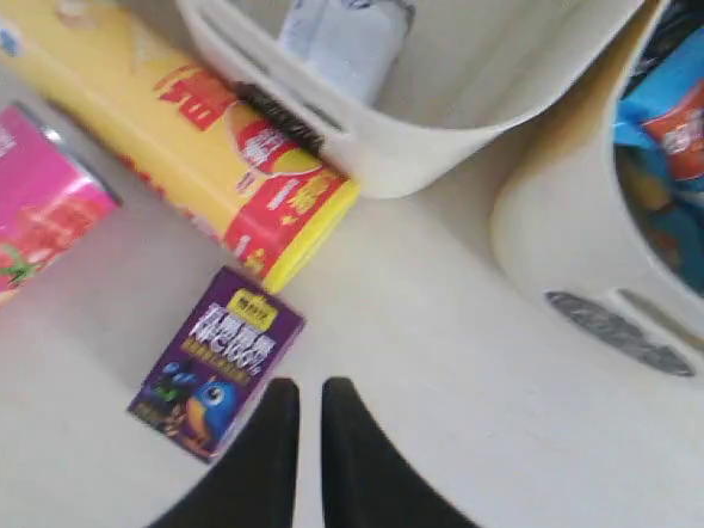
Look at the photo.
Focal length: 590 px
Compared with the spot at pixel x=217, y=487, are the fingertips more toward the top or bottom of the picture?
top
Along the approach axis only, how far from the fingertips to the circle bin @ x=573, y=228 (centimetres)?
10.8 centimetres
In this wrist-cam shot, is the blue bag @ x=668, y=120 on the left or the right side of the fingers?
right
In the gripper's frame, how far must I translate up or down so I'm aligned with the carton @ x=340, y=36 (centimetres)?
7.4 centimetres up
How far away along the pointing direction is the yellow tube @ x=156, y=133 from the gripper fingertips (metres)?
0.168 metres
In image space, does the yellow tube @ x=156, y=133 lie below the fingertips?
no
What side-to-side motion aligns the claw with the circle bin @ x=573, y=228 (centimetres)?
9.6 centimetres to the right
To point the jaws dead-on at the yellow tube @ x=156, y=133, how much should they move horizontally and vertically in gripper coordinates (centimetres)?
7.1 centimetres to the left / 3.4 centimetres up
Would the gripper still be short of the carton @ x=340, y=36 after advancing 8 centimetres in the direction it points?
yes
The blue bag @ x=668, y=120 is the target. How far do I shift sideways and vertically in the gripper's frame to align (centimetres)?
14.6 centimetres to the right / 4.1 centimetres up
